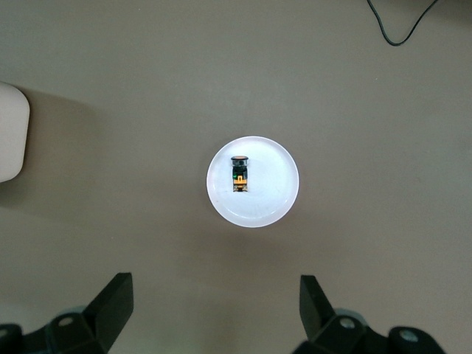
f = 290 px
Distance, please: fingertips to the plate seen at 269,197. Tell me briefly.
Around 0.433m to the plate seen at 269,197.
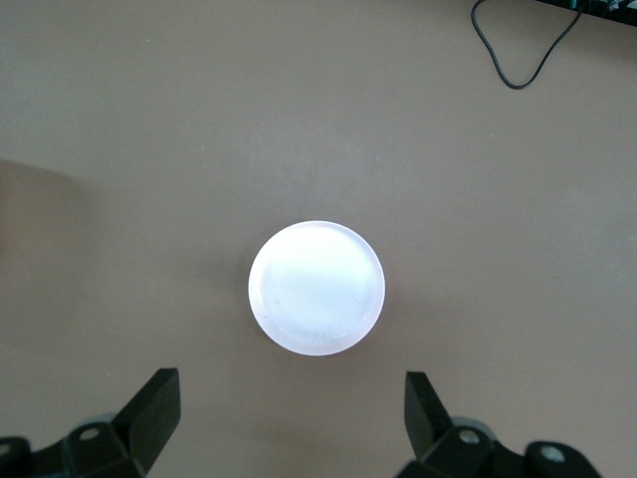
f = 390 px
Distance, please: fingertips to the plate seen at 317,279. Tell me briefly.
Around 0.369m to the plate seen at 317,279.
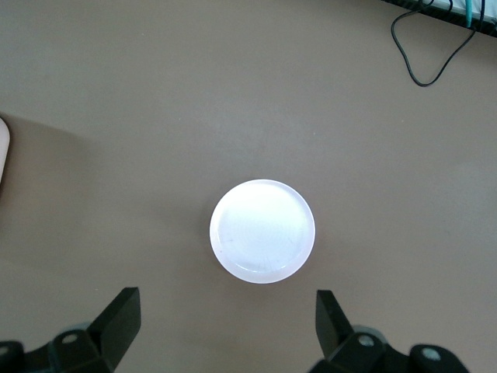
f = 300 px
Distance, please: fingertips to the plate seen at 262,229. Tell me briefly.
Around 0.377m to the plate seen at 262,229.
